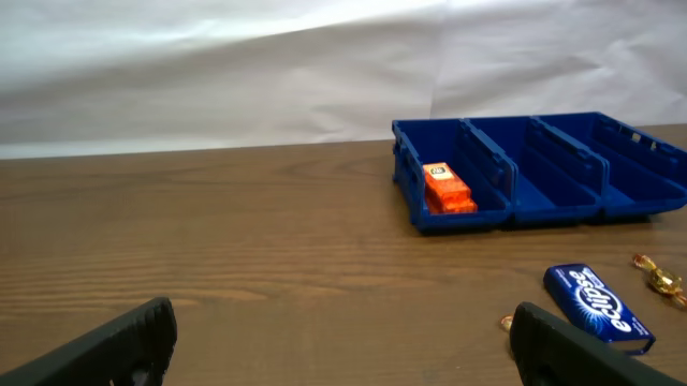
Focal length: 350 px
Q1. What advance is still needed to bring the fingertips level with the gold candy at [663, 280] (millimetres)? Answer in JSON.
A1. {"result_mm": 189}

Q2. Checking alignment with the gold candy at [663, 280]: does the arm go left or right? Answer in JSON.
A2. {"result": "right"}

